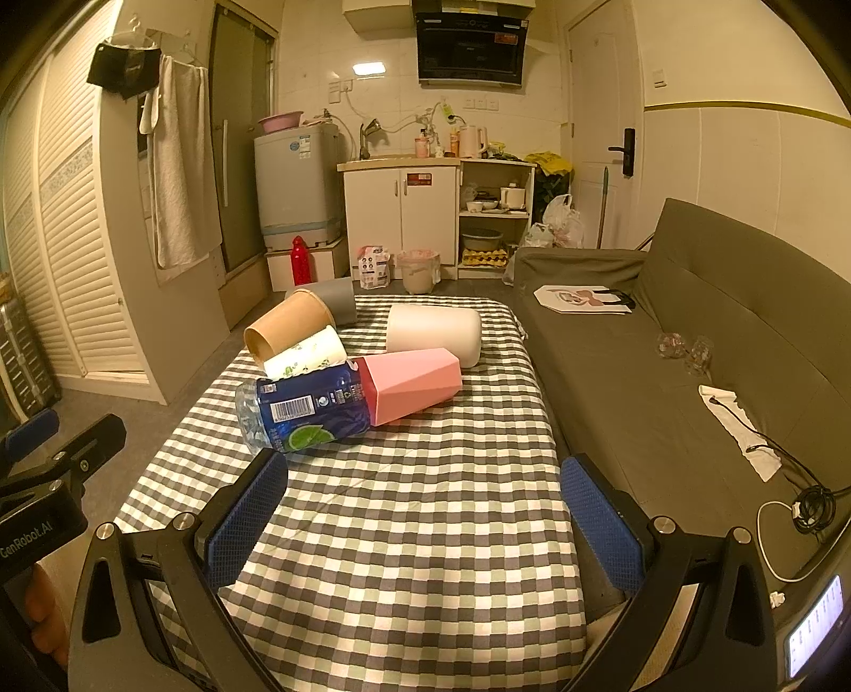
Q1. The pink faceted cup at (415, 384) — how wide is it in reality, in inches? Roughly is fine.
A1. 2 inches

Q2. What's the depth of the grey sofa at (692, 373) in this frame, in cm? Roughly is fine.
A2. 67 centimeters

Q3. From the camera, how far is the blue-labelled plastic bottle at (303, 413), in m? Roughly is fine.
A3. 0.24 meters

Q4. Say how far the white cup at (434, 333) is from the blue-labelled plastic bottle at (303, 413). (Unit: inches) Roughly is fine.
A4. 6 inches

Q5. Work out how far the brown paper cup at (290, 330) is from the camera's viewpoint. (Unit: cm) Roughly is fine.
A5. 34 centimeters

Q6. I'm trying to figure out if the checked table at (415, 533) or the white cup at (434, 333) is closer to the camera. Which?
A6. the checked table

